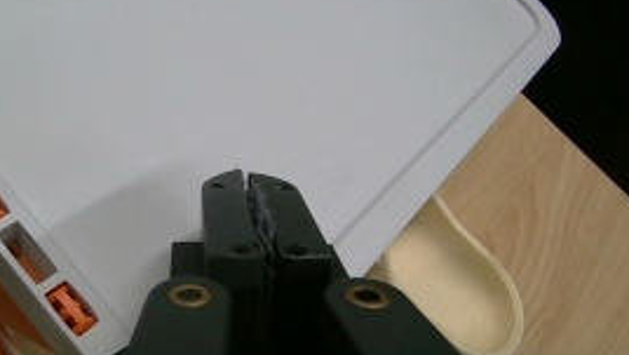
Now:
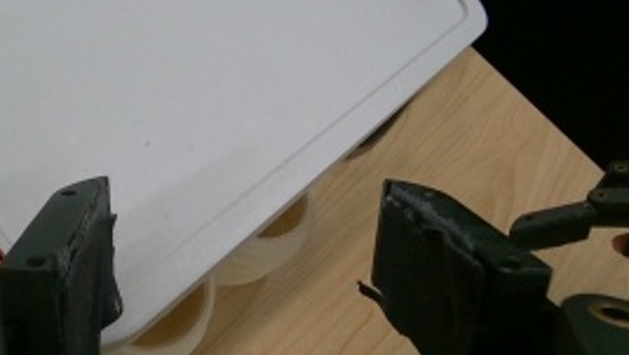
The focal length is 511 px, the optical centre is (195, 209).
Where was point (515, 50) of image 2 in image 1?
hidden
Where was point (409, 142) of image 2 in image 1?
hidden
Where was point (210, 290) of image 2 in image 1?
hidden
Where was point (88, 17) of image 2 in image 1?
[157, 16]
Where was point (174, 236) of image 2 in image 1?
hidden
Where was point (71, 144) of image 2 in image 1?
[153, 167]
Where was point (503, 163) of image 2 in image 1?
[524, 179]
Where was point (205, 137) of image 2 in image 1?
[298, 159]
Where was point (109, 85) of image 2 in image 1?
[187, 97]
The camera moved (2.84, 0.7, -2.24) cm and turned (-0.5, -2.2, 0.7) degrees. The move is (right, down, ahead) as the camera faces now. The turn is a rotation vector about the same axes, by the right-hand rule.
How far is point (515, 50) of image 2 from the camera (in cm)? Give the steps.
Match in image 1: hidden, so can't triangulate
Depth ≈ 61.1 cm
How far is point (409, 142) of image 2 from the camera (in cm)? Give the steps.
Match in image 1: hidden, so can't triangulate
Depth ≈ 43.4 cm
